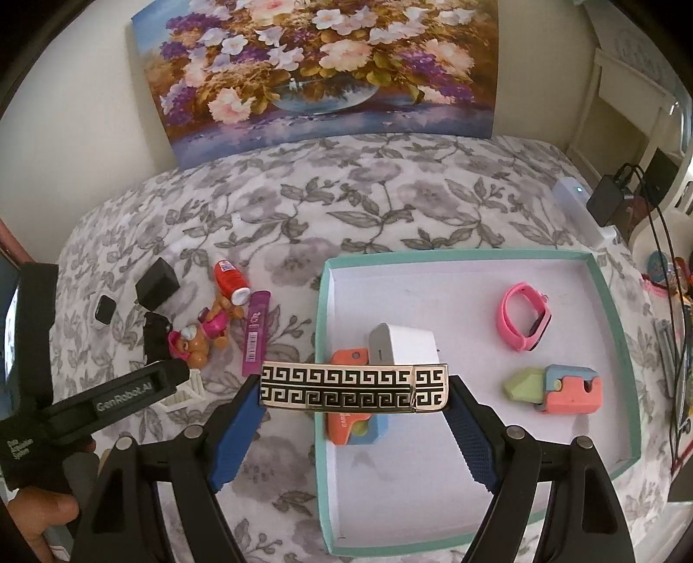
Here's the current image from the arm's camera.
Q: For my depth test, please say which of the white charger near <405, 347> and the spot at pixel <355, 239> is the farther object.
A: That's the spot at pixel <355, 239>.
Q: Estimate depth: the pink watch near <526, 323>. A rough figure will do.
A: Maybe 21 cm.
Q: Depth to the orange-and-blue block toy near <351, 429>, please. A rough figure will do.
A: 17 cm from the camera.
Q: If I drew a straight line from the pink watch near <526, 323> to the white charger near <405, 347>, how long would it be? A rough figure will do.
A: About 13 cm apart.
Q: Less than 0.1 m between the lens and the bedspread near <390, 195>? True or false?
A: false
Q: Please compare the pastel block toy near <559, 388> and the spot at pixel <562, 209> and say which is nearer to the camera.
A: It looks like the pastel block toy near <559, 388> is nearer.
